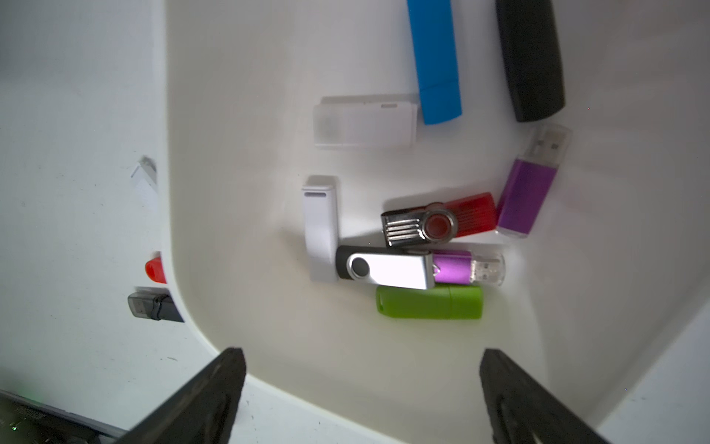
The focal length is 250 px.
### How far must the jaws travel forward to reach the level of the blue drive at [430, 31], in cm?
6.5 cm

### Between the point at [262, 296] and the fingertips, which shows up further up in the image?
The point at [262, 296]

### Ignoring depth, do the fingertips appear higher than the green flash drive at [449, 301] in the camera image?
No

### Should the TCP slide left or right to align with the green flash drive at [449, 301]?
Right

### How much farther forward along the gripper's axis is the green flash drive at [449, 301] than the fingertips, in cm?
4.2 cm

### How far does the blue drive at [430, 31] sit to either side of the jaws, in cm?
3.1 cm right

